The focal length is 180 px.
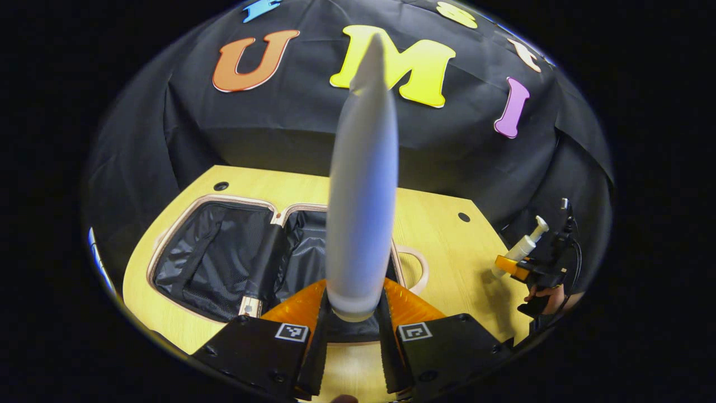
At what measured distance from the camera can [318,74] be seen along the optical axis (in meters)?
0.34

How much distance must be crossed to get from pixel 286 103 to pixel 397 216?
0.48 m

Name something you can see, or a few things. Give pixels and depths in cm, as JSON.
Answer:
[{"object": "wooden table", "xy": [436, 246], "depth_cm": 40.7}]

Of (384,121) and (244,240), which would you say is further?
(244,240)

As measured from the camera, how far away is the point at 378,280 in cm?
8.6

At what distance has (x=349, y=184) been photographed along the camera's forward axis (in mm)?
69

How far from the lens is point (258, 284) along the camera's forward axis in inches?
6.96

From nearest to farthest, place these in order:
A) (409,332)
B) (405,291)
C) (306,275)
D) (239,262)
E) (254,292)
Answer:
(409,332) → (405,291) → (254,292) → (239,262) → (306,275)

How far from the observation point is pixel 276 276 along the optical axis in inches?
8.71

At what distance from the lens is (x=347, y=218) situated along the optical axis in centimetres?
7.2

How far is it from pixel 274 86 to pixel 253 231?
44.0cm

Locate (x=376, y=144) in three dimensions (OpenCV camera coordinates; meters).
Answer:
(0.007, -0.026, 0.064)

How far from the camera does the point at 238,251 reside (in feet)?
0.74

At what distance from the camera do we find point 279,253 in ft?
0.81

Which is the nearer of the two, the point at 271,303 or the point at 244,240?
the point at 271,303

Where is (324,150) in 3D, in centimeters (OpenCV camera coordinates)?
(-9.7, -17.8, 50.0)

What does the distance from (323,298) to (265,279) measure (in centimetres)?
13.9

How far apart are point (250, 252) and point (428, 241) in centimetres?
39.7
